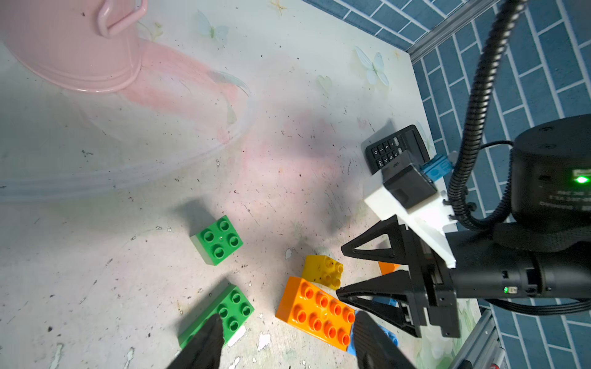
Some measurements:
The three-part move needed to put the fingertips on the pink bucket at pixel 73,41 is 0.15 meters to the left, 0.11 meters up and 0.12 meters forward.
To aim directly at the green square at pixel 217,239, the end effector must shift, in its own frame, down.
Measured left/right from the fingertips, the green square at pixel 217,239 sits 0.06 meters to the left.
